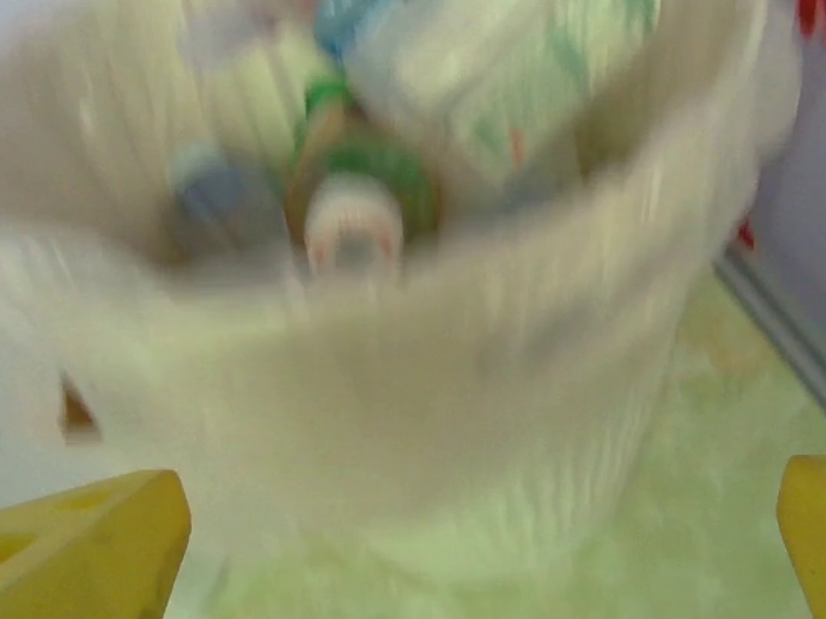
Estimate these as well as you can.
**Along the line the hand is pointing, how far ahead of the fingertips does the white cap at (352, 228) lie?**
about 0.10 m

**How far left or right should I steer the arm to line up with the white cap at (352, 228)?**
0.04 m left

